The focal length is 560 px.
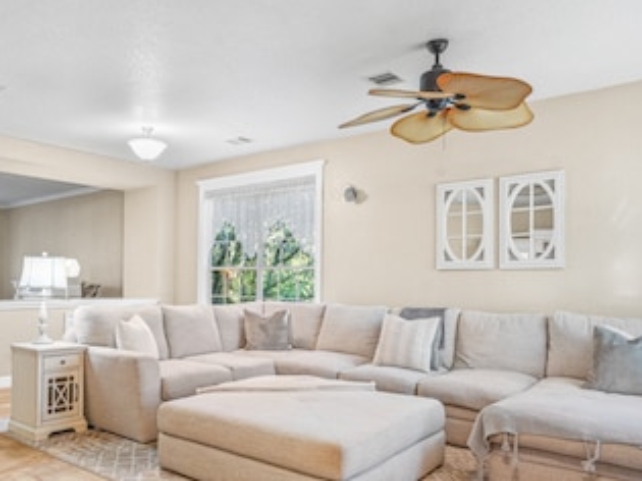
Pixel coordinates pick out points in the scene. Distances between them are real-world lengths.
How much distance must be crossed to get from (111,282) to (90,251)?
75 centimetres

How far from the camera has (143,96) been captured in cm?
449

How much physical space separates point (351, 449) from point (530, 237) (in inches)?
118

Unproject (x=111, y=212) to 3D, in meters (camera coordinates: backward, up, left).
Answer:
(-8.35, 0.43, 3.32)

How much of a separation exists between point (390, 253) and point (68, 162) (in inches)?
150

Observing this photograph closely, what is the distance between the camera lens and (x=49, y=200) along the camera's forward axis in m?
9.28

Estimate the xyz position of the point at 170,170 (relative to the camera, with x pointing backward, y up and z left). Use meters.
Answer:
(-7.47, 0.96, 2.11)

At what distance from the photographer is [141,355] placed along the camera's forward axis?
3.84m

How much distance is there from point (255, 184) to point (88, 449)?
389 centimetres

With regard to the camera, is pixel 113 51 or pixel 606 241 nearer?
pixel 113 51

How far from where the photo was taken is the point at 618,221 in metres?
4.63

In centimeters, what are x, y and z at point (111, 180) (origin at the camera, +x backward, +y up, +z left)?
(-689, 77, 273)

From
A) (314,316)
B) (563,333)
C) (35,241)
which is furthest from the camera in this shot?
(35,241)

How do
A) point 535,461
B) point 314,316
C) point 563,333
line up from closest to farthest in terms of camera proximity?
point 535,461, point 563,333, point 314,316

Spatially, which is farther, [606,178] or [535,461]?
[606,178]

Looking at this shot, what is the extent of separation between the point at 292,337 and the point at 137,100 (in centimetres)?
271

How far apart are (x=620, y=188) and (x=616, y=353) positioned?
4.71 feet

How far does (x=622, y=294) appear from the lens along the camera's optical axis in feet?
15.0

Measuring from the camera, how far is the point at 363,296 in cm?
586

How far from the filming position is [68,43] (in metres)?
3.42

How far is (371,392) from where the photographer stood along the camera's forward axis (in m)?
3.70

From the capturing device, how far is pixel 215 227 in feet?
23.6

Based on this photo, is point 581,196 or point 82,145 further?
point 82,145
